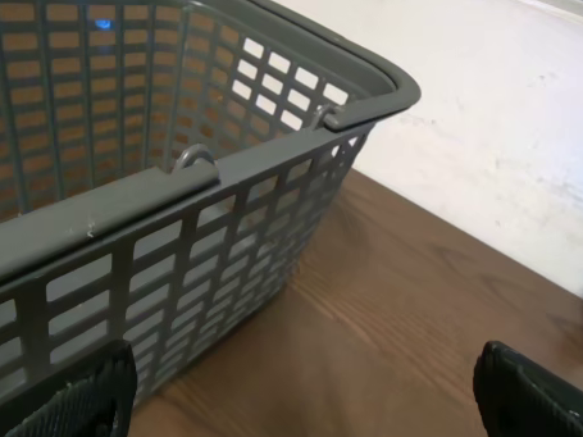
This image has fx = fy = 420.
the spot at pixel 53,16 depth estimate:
35 centimeters
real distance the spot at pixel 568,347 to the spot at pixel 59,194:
66 centimeters
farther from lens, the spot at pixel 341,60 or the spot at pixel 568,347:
the spot at pixel 568,347
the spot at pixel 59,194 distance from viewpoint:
44 centimeters
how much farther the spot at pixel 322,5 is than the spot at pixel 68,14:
35 centimeters
